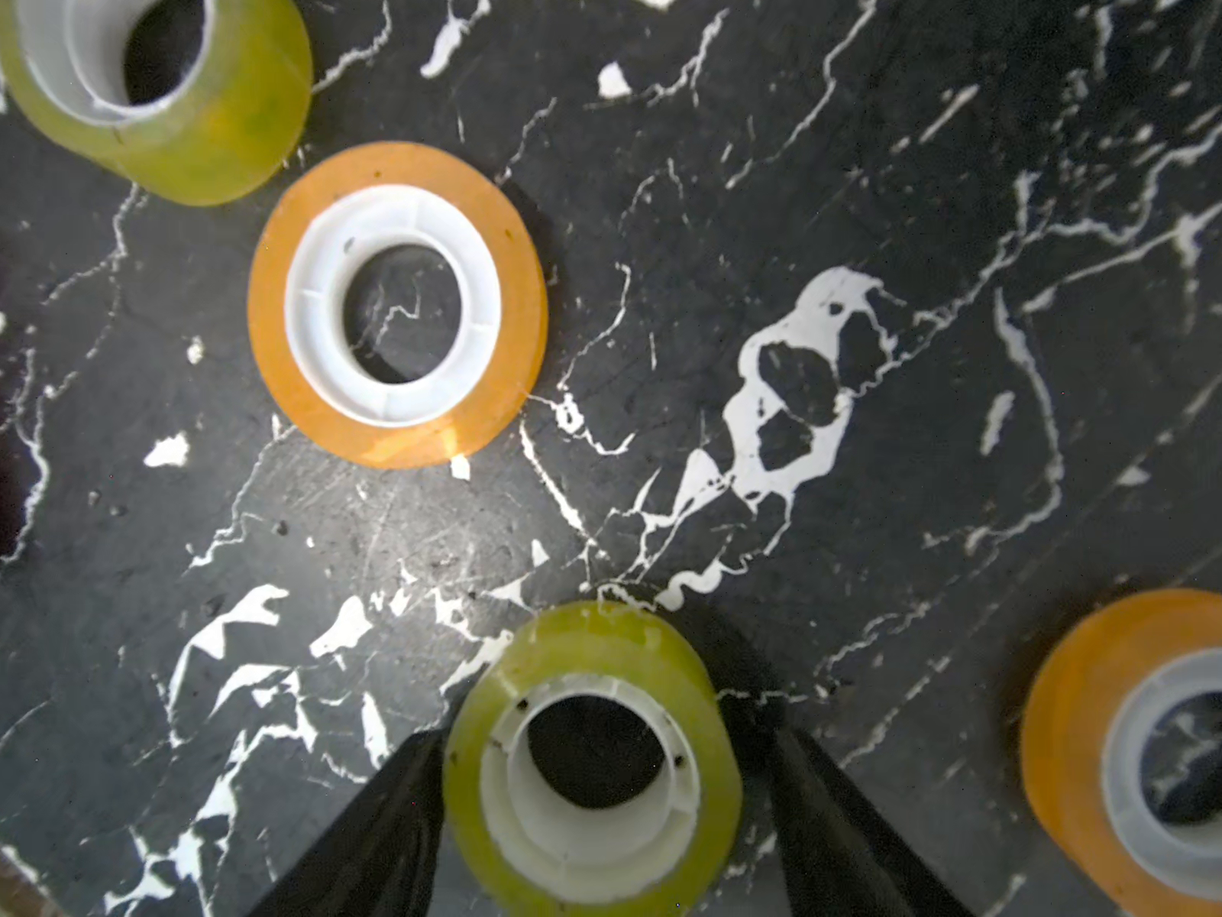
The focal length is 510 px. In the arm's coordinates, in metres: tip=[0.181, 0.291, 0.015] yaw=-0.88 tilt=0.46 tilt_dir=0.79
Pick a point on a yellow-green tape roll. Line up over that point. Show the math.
Yellow-green tape roll: at (557, 857)
Where the gripper would land: (613, 748)
Offset right in the picture ≈ -0.008 m
Offset up in the picture ≈ -0.011 m
Picture right, in the arm's axes = (cos(yaw), sin(yaw)) = (cos(-0.88), sin(-0.88)) = (0.637, -0.771)
Picture up, in the arm's axes = (-sin(yaw), cos(yaw)) = (0.771, 0.637)
Move = offset right · picture right + offset up · picture up = -0.008 · (0.637, -0.771) + (-0.011) · (0.771, 0.637) = (-0.014, -0.001) m
New position = tip + move = (0.181, 0.291) + (-0.014, -0.001) = (0.167, 0.290) m
Distance to move = √((-0.014)² + (-0.001)²) = 0.014 m
Lined up already (within 0.02 m)? 0.014 < 0.02, so yes
